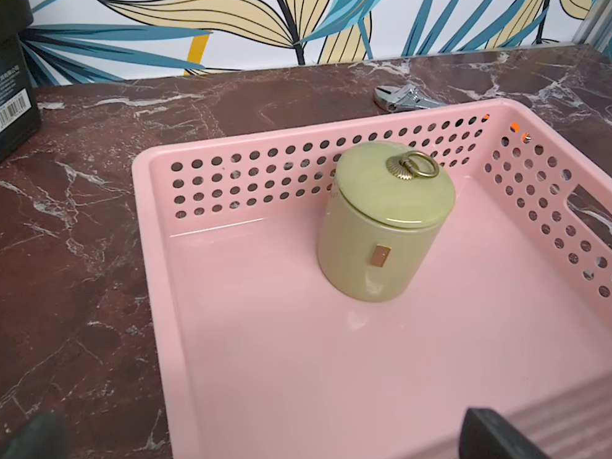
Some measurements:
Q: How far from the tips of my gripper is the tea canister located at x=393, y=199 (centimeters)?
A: Something like 19.2 cm.
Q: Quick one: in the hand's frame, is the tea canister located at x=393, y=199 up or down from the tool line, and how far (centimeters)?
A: Move 3.5 cm down.
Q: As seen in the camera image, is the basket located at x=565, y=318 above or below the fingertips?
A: In the camera image, the basket located at x=565, y=318 is above the fingertips.
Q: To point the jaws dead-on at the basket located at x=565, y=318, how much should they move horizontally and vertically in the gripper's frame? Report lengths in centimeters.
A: It's 23.6 cm right and 14.0 cm down in the gripper's frame.
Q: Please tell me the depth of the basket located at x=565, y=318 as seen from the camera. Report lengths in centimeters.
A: Looks like 32.2 cm.
